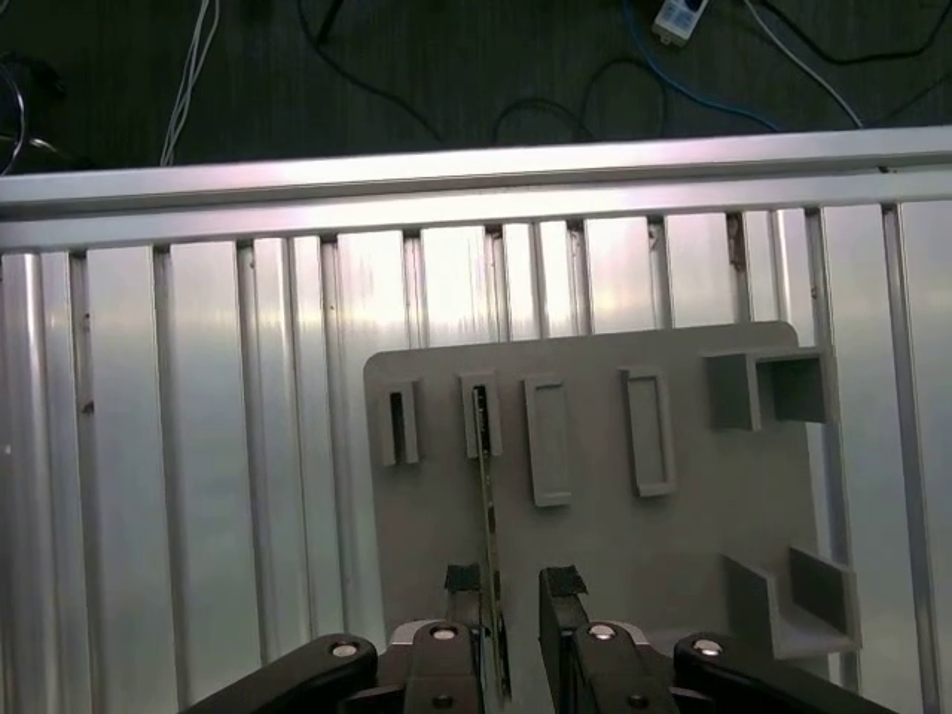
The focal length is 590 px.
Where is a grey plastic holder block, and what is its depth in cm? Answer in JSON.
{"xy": [643, 383], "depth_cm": 26.9}
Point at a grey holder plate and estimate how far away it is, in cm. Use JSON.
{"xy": [652, 461], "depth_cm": 26.7}
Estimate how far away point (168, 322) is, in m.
0.283
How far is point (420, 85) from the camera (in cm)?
113.1
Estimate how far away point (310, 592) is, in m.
0.278
